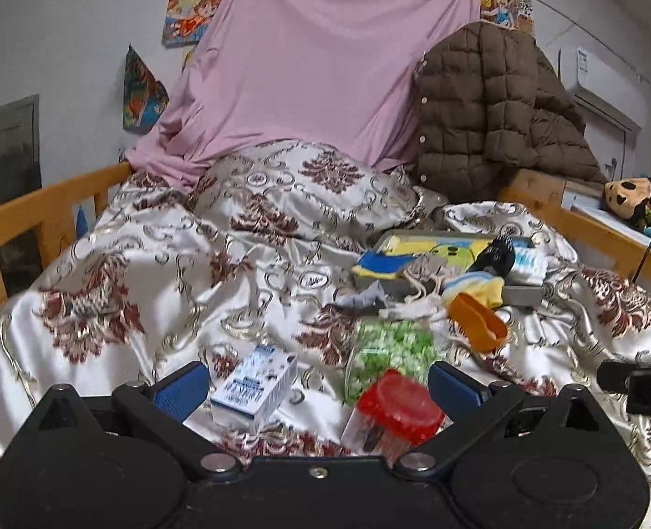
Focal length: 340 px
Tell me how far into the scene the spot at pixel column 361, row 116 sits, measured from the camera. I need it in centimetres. 122.4
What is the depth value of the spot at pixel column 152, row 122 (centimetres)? 112.7
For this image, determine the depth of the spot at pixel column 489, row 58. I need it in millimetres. 809
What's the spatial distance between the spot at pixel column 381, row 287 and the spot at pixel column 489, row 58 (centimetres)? 82.1
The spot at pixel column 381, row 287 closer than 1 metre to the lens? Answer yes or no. Yes
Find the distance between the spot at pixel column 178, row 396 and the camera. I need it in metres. 0.103
